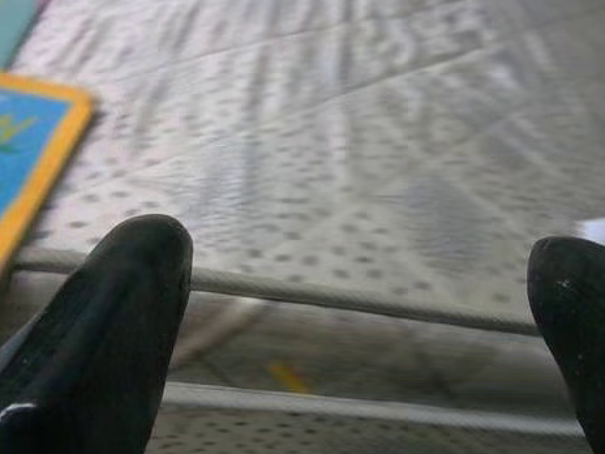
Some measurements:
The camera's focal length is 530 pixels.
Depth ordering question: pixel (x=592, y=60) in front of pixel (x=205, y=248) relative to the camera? No
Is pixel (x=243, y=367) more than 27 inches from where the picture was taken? No
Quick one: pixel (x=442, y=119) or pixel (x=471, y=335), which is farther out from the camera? Pixel (x=442, y=119)
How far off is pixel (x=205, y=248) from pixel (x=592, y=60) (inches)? Around 23.0 inches
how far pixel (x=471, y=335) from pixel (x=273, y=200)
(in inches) Around 5.9 inches
